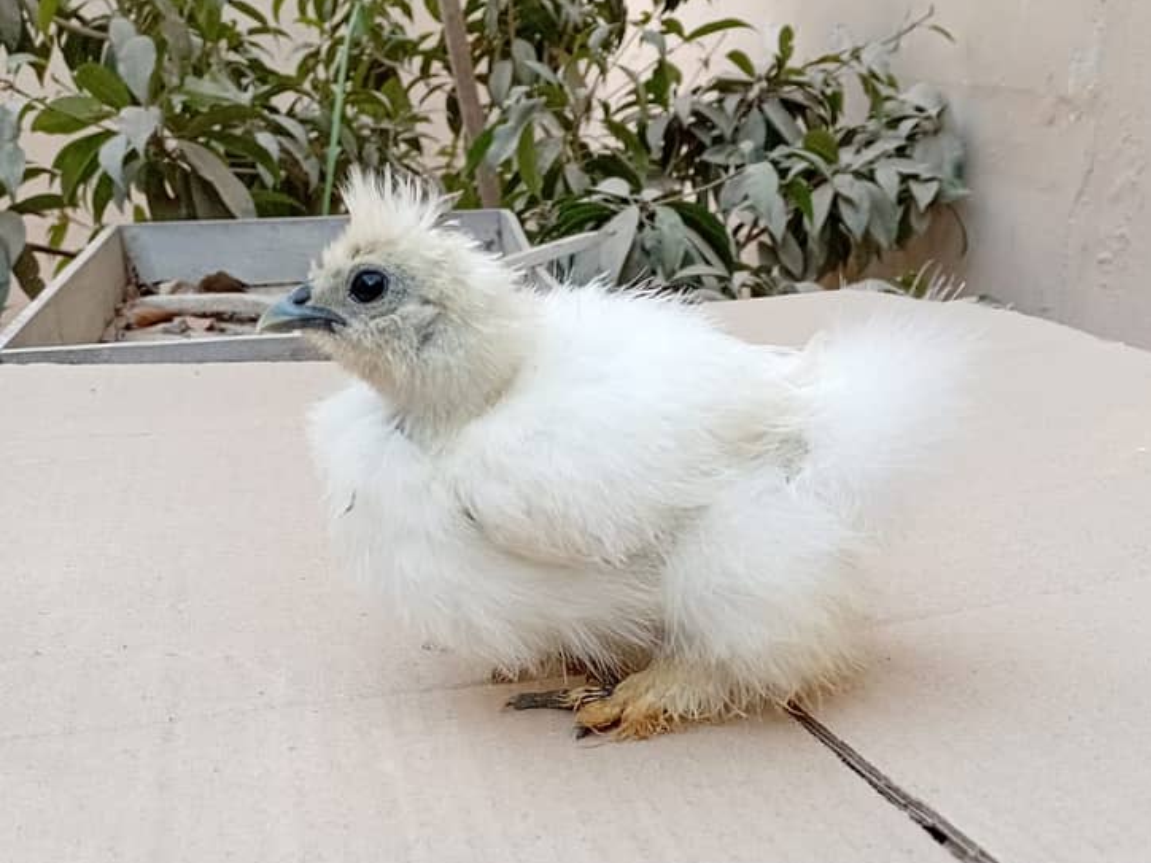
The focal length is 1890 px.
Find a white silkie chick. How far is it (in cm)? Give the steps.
Location: (606, 471)
Endpoints: (261, 325), (865, 558)
Apparent size = √((865 − 261)² + (558 − 325)²) = 647 px
Actual size ≈ 17.0 cm
Distance from the camera = focal length × actual size ÷ apparent size = 1890 × 17.0 ÷ 647 = 49.7 cm
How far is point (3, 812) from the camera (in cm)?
47.3
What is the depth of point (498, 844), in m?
0.455
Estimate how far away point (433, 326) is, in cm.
49.1
